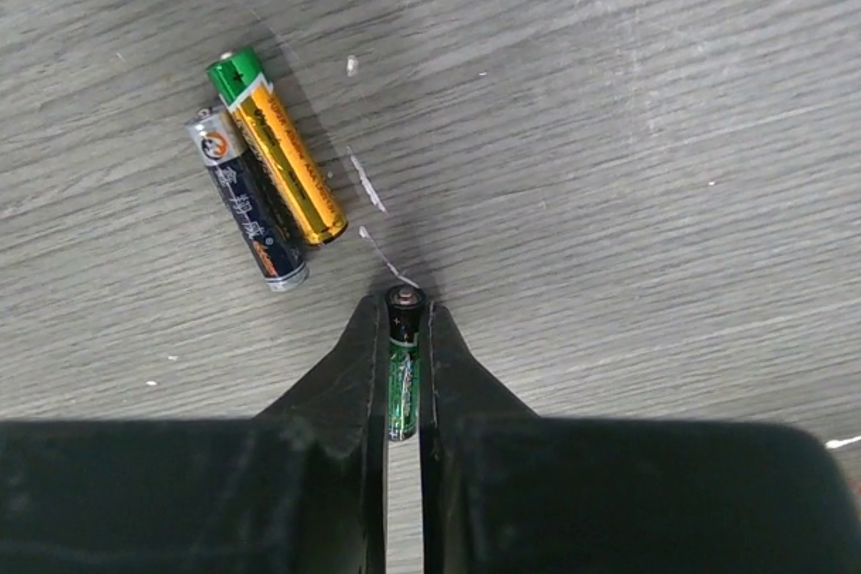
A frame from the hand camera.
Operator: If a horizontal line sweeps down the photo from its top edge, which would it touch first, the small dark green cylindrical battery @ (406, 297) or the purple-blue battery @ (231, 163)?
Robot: the purple-blue battery
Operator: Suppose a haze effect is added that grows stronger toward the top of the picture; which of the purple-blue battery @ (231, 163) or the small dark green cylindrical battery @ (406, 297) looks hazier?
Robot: the purple-blue battery
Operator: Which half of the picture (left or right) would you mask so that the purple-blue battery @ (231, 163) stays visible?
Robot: right
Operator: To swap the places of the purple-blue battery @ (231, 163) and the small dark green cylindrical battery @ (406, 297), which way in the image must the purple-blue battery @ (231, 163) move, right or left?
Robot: right
